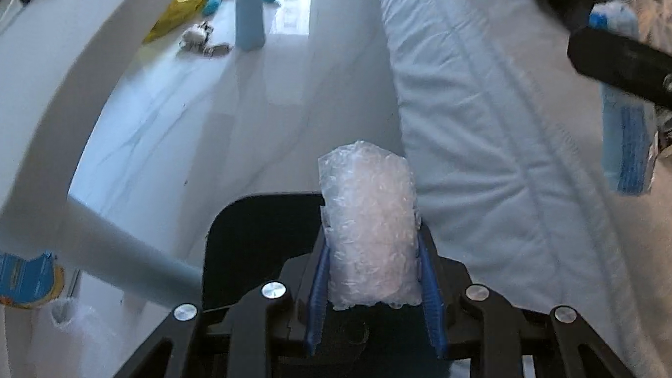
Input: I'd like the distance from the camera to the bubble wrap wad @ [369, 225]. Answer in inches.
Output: 4.1 in
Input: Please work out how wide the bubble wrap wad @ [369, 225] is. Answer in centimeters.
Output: 3.5 cm
